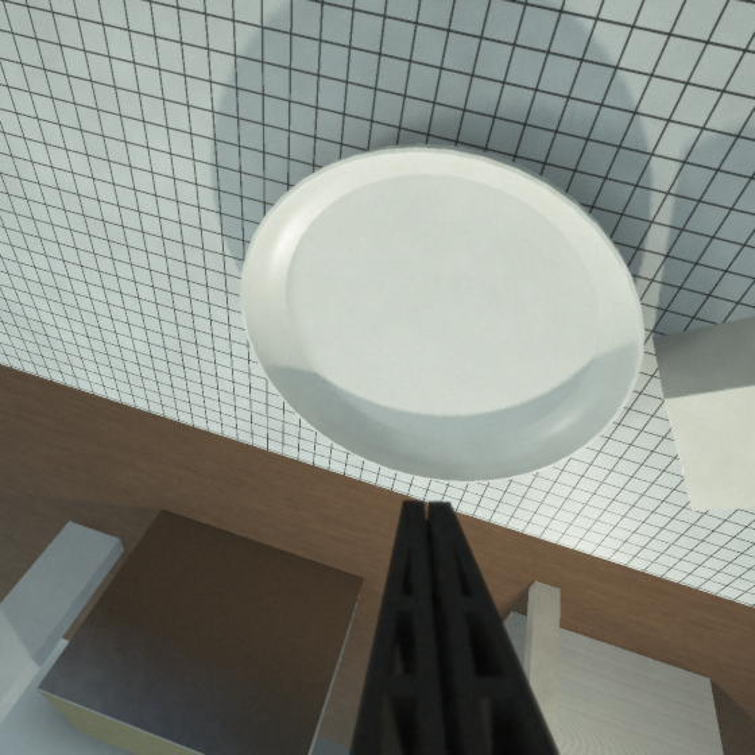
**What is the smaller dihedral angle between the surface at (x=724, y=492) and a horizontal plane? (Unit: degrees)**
0

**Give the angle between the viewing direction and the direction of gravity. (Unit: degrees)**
44

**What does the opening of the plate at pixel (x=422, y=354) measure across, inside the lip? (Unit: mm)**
209

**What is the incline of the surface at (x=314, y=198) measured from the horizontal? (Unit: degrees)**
35

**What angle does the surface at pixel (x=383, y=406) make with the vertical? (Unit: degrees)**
90

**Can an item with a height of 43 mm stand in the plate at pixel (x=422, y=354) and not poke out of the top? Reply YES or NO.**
NO

